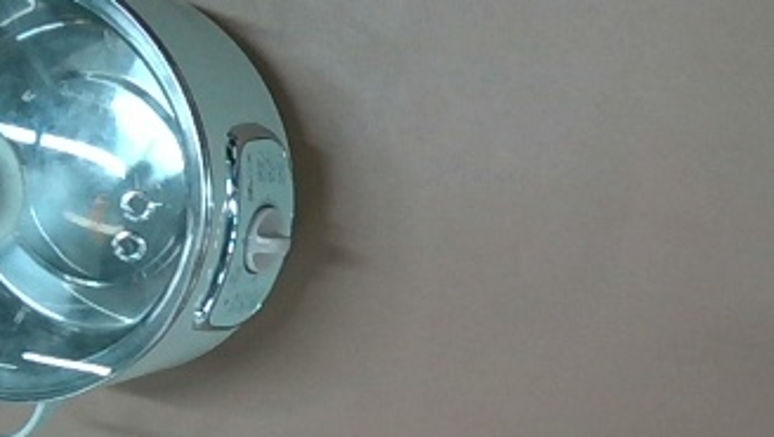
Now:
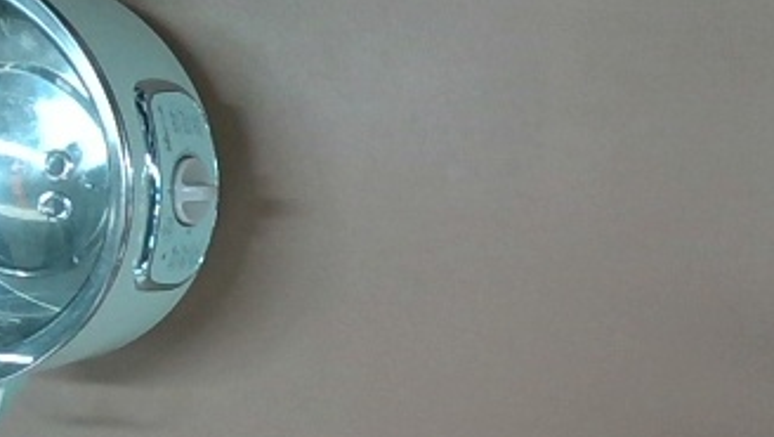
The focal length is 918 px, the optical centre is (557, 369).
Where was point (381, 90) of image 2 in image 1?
[468, 160]
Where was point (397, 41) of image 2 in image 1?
[494, 115]
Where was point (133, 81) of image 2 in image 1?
[227, 125]
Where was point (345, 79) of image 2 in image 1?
[435, 142]
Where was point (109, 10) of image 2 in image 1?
[215, 45]
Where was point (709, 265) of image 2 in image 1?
[764, 392]
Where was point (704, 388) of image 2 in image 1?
out of view
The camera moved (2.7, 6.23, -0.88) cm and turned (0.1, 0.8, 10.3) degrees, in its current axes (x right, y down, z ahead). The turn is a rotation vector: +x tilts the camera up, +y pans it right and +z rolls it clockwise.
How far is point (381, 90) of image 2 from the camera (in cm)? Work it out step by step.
In image 1: (468, 160)
Lens distortion: small
Corrected for the turn = (468, 160) rotated by (-0.1, -0.8, -10.3) degrees = (419, 182)
Parallax in y = 182 − 90 = 92 px
Pixels from centre = 182 − 369 = -187 px
Depth = (focal length × move down − pixels from centre × move ahead) / parallax = (918 × 6.23 − (-187) × (-0.88)) / 92 = (5719.14 − 164.56) / 92 = 5554.58 / 92 = 60.4 cm
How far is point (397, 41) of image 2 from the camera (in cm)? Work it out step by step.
In image 1: (494, 115)
Lens distortion: small
Corrected for the turn = (494, 115) rotated by (-0.1, -0.8, -10.3) degrees = (437, 133)
Parallax in y = 133 − 41 = 92 px
Pixels from centre = 133 − 369 = -236 px
Depth = (focal length × move down − pixels from centre × move ahead) / parallax = (918 × 6.23 − (-236) × (-0.88)) / 92 = (5719.14 − 207.68) / 92 = 5511.46 / 92 = 59.9 cm
